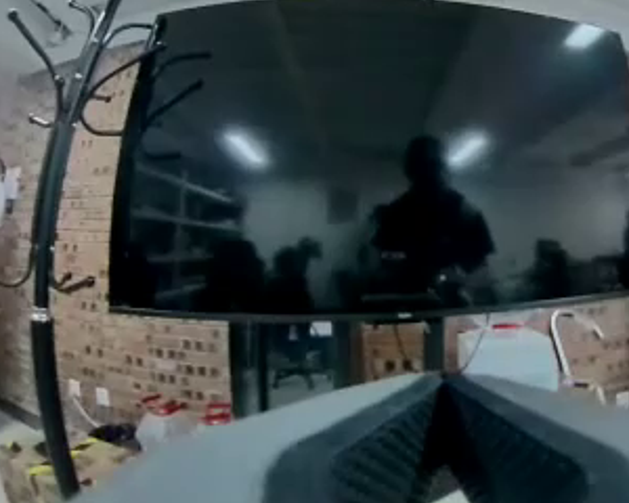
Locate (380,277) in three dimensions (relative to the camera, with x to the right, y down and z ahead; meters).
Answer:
(0.106, 0.044, 0.517)

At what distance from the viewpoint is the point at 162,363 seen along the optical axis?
57.74 inches

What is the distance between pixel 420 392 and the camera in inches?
3.72

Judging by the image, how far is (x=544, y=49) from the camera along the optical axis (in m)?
0.470

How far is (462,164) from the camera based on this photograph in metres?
0.496

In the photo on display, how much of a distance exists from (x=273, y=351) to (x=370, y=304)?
0.547 meters

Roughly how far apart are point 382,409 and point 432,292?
449 mm

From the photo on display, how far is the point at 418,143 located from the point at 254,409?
906mm

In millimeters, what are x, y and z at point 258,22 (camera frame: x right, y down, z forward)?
(-149, -479, 607)

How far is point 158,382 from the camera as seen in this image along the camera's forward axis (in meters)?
1.467

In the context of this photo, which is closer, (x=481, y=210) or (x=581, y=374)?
(x=481, y=210)

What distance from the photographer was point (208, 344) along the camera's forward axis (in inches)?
55.86

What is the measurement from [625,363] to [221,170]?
1708 mm

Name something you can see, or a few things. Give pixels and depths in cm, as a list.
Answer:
- large dark screen (376, 160): 52.8 cm

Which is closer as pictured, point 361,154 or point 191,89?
point 361,154

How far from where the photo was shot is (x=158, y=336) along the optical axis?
148.4 centimetres

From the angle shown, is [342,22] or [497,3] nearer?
[342,22]

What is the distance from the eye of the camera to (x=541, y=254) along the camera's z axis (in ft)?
1.510
